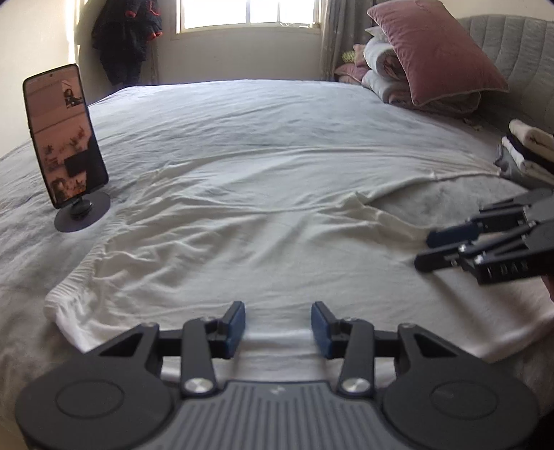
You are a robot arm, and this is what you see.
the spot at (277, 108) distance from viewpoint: 0.709m
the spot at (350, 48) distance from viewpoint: 2.030m
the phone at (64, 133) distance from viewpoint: 0.217m
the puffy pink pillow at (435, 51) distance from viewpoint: 0.710m
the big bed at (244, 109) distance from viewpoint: 0.696m
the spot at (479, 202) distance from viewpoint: 0.317m
